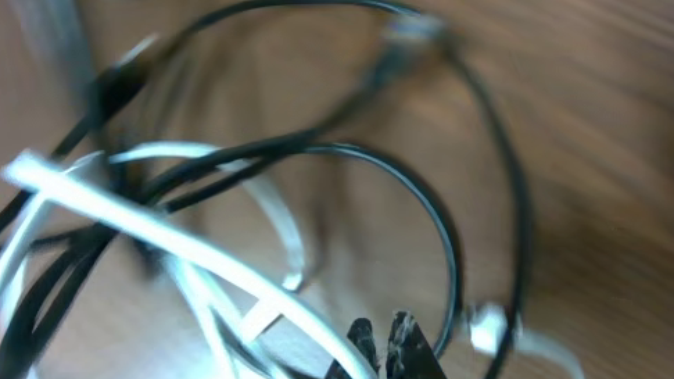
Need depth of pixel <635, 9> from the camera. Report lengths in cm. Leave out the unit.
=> 19.1
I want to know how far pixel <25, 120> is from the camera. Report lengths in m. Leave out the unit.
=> 0.251
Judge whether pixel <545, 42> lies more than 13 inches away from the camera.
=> No
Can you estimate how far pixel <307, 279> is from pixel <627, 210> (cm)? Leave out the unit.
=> 13.7
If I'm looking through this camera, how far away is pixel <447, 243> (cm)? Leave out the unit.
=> 18.7
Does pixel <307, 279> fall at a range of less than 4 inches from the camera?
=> No
